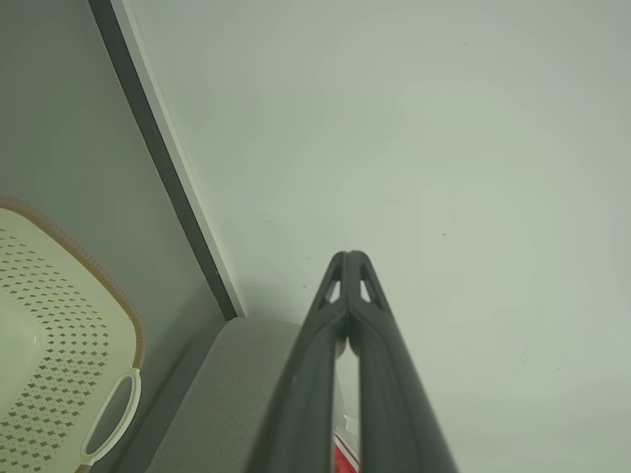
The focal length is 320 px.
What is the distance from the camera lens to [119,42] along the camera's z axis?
55.7 centimetres

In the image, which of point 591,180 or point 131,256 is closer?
point 591,180

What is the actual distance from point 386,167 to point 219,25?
36.1cm

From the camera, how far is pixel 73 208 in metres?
0.53

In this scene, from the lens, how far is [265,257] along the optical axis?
0.74 metres

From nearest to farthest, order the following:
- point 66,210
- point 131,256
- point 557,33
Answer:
point 557,33
point 66,210
point 131,256

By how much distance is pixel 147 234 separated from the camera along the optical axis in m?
0.65

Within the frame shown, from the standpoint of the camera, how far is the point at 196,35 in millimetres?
539

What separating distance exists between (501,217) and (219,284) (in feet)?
2.10

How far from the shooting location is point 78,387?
41.1 centimetres

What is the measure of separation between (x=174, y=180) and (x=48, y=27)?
291 millimetres

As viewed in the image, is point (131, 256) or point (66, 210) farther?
point (131, 256)

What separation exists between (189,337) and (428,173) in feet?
2.12

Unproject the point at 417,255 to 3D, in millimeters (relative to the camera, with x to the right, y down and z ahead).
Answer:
(208, 38, 628)

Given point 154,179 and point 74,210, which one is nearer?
point 74,210

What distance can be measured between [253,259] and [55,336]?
38.8cm

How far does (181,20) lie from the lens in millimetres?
532

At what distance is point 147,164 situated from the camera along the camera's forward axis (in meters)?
0.67

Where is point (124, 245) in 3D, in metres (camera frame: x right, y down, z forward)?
(-0.347, 0.017, 0.607)

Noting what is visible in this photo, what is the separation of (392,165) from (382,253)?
0.619ft

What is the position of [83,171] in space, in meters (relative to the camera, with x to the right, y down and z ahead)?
(-0.371, -0.104, 0.539)

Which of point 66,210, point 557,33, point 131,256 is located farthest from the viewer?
point 131,256

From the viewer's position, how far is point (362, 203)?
2.112 feet
